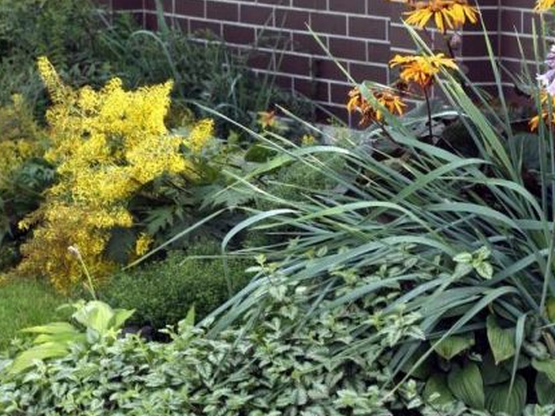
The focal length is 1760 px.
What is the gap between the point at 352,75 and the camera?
8413 millimetres

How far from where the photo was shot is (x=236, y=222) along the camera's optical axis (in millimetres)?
6838

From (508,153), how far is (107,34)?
11.5 ft

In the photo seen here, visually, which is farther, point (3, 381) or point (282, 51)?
point (282, 51)

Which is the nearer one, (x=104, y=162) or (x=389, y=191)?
(x=389, y=191)

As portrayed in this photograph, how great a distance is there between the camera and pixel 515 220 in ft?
17.3

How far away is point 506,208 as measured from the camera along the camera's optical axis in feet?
17.9

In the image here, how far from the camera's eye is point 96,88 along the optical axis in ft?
26.6

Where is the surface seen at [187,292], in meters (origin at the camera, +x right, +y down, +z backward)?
(-0.31, 0.29, -6.01)

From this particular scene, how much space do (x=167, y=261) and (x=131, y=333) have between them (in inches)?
29.7

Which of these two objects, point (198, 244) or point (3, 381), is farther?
point (198, 244)

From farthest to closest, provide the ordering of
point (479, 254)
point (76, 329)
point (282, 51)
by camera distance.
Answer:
point (282, 51) > point (76, 329) > point (479, 254)

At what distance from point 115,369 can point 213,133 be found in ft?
9.29

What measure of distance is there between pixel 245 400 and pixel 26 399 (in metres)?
0.74

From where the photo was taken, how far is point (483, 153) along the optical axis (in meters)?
5.38

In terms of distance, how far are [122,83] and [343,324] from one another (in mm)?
2980

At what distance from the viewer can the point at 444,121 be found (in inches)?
238

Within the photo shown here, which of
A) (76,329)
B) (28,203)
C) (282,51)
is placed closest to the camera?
(76,329)

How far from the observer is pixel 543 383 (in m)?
4.97

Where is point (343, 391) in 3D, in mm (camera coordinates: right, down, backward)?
(183, 511, -4918)

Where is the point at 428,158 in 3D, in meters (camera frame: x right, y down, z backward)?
(0.48, -0.16, -5.64)

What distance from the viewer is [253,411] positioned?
4927mm

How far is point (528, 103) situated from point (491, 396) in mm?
1330
